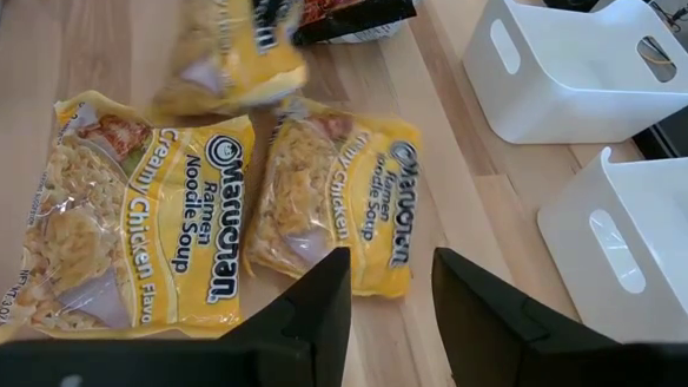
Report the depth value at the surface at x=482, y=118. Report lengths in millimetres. It's about 364 mm away.
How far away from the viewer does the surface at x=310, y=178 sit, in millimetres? About 248 mm.
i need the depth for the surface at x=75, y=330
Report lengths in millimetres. It's roughly 184 mm from the lens.
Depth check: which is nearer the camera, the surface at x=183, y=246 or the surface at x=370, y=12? The surface at x=183, y=246 is the nearer one.
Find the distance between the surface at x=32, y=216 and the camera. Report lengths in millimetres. I'd say 189 mm.
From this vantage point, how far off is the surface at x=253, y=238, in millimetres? About 232 mm from the camera.
